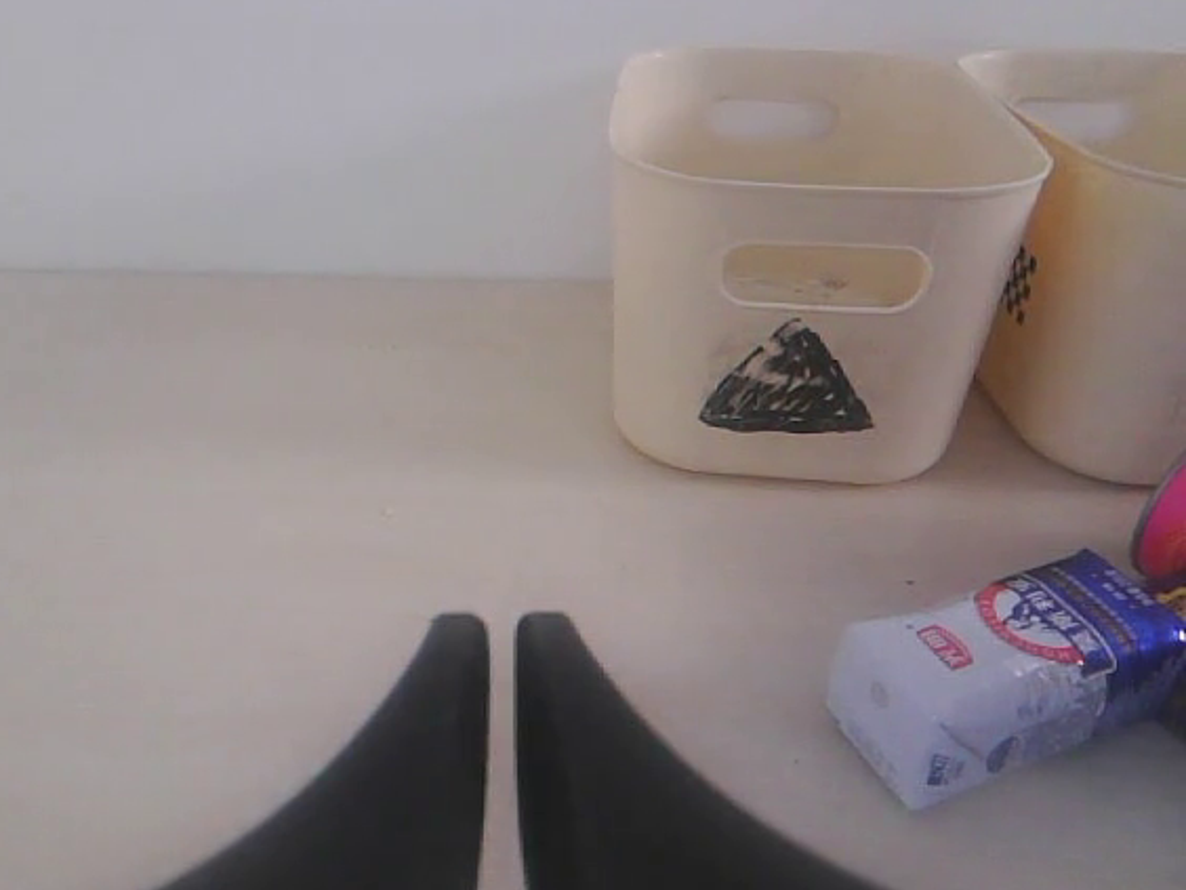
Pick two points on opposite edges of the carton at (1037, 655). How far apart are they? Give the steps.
True size ~ 11.5 cm
Edge pixels: (844, 735), (1169, 601)
Size in pixels = sqrt((1169 - 844)**2 + (735 - 601)**2) = 352 px
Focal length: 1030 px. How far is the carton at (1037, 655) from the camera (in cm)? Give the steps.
Distance = focal length * true size / size in pixels = 1030 * 11.5 / 352 = 33.7 cm
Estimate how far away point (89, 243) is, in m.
0.694
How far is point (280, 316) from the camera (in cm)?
64.9
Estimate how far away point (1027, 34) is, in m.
0.591
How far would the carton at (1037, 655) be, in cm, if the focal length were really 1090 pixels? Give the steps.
Distance = focal length * true size / size in pixels = 1090 * 11.5 / 352 = 35.6 cm
